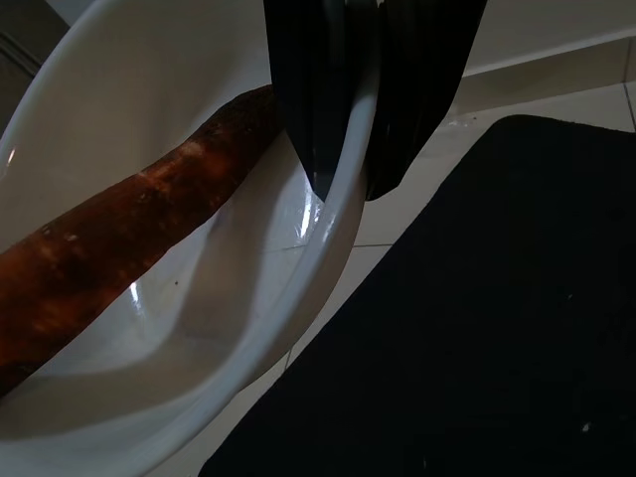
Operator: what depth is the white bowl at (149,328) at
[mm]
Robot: about 145 mm
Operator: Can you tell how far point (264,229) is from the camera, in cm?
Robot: about 13.3 cm
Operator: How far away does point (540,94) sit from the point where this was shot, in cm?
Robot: about 88.8 cm
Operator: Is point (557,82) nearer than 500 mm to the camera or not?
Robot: no
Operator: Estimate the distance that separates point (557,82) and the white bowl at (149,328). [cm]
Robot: about 99.0 cm
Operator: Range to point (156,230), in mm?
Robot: about 129 mm
